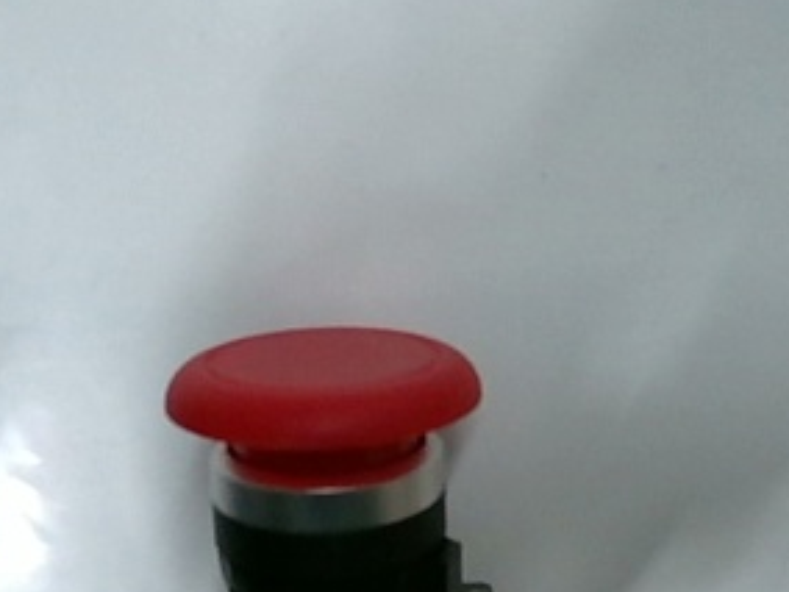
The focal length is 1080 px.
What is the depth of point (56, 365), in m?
0.191
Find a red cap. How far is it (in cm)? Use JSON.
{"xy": [312, 407], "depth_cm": 13.1}
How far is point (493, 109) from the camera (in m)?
0.177
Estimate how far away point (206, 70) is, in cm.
17.7
